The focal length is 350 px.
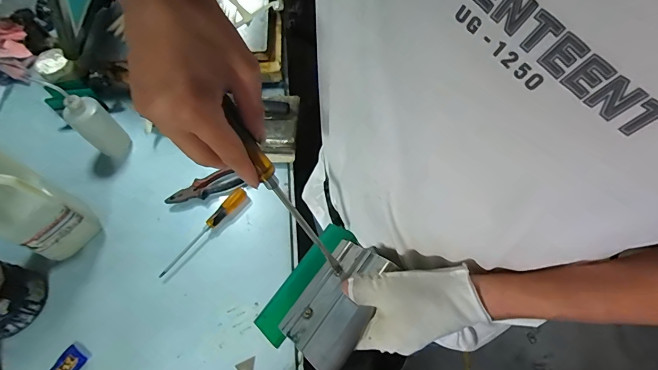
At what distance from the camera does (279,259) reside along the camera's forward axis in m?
0.739

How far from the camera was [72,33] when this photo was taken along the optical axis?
836mm

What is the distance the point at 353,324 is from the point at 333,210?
0.503ft

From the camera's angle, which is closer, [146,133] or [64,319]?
[64,319]

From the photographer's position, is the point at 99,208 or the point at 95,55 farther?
the point at 95,55

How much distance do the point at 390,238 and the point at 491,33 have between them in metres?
0.223

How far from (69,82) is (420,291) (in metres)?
0.983

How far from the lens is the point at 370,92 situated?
0.871ft

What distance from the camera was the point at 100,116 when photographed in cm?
76.9

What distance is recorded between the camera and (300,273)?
422mm

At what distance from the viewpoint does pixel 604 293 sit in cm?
28.8

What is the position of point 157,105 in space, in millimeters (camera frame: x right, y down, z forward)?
(-109, -50, 220)

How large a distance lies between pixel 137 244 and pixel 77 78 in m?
0.494

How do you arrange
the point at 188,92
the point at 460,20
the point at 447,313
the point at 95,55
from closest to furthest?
1. the point at 460,20
2. the point at 188,92
3. the point at 447,313
4. the point at 95,55

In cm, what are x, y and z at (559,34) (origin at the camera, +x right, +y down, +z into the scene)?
(9.8, -6.4, 14.6)

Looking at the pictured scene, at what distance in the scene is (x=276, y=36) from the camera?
930mm

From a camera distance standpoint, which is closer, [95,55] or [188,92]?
[188,92]

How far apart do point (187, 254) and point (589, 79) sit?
747 mm

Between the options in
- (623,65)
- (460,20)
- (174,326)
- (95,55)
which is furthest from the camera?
(95,55)

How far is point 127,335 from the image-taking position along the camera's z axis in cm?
67.2

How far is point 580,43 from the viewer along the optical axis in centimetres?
14.3

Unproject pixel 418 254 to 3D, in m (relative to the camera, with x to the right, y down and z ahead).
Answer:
(0.089, 0.069, 0.344)

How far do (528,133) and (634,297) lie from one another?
7.78 inches
